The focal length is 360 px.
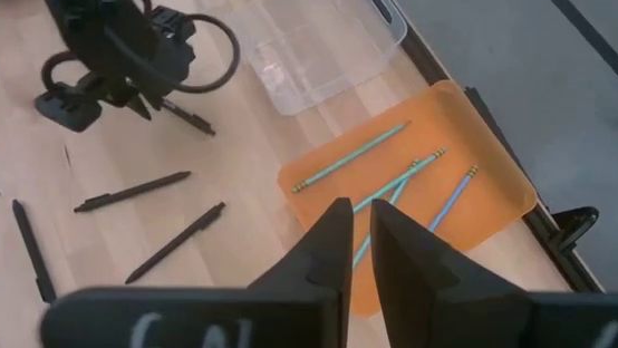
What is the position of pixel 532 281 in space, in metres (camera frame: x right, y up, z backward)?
(0.279, -0.134, -0.438)

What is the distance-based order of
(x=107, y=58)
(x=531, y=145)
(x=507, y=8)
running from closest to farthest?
(x=107, y=58), (x=531, y=145), (x=507, y=8)

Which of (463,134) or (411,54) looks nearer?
(463,134)

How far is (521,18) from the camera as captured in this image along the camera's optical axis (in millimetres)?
1503

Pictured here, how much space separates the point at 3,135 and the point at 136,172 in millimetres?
188

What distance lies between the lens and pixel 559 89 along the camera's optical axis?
1.413 meters

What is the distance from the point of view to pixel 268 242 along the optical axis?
454mm

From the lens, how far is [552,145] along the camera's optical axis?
135.1cm

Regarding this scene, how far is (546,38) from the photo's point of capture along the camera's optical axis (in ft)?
4.840

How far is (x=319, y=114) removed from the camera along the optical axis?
497 mm

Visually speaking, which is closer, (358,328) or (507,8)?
(358,328)

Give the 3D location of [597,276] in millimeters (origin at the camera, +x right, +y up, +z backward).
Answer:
(1016, -360, -1221)

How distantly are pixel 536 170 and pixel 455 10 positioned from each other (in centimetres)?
75.9

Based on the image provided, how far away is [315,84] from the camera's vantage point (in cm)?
50.8

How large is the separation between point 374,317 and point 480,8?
1.564 metres

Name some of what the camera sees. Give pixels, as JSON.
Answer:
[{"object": "clear plastic bin", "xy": [327, 34]}]

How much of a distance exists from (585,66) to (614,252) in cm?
76.7

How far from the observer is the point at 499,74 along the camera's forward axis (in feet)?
4.708
